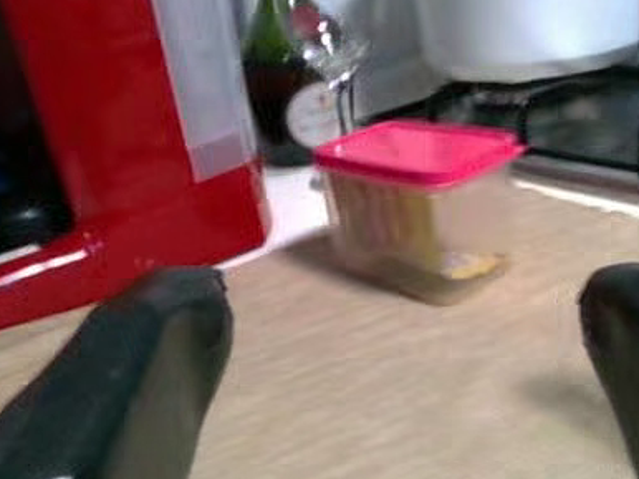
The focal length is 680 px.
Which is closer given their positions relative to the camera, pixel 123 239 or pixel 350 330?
pixel 350 330

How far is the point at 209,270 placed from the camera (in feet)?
0.32

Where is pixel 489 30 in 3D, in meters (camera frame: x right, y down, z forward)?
(0.137, -0.167, 0.526)

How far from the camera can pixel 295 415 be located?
25.4 cm

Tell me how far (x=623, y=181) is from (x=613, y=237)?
0.07 metres

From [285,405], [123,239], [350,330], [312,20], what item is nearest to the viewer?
[285,405]

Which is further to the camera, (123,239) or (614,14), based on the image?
(614,14)

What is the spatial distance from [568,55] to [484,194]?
10.89 inches

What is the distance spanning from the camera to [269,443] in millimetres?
242

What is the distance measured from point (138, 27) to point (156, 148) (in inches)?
2.52

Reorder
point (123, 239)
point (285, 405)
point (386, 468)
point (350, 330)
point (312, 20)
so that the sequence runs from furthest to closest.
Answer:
point (312, 20), point (123, 239), point (350, 330), point (285, 405), point (386, 468)

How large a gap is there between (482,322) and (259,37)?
0.34 m

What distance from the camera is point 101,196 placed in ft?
1.19

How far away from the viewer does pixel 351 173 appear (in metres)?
0.32

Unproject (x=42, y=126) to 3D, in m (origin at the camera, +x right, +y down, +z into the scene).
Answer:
(-0.140, -0.057, 0.344)

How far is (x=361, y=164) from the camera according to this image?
31.3 cm

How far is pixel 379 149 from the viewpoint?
326mm

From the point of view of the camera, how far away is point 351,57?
1.625ft

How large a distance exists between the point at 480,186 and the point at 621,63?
0.33 metres

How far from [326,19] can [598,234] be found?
270 millimetres

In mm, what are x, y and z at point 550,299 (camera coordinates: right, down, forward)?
(105, 28, 299)

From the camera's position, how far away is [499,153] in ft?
1.00
